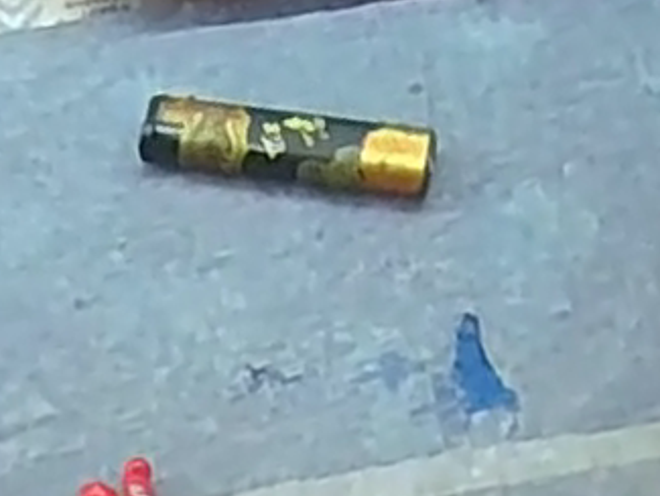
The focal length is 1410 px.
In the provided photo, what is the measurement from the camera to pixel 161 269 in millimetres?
377

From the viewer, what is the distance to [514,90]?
1.317 ft

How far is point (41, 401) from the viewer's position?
361 mm

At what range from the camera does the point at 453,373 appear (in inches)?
14.12

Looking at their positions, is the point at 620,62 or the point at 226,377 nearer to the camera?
the point at 226,377

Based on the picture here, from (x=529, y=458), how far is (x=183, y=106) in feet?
0.44

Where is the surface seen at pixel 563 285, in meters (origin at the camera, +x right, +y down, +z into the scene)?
(0.060, 0.010, 0.369)

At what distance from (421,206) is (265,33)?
7.6 cm

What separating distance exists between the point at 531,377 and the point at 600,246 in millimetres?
42

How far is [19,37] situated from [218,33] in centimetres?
6.0

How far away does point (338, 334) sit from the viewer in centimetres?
36.5

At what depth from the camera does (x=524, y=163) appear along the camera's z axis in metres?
0.39

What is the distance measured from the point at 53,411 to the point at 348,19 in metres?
0.14

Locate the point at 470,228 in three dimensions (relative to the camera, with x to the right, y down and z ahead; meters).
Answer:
(0.037, -0.005, 0.379)

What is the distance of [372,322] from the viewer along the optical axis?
1.201ft

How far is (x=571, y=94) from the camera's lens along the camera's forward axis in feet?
1.31

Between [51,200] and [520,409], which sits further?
[51,200]

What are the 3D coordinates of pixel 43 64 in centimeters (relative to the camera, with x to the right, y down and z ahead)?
(-8.5, -5.4, 41.3)

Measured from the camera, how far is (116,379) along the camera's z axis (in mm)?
362

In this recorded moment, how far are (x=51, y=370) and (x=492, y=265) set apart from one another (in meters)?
0.12
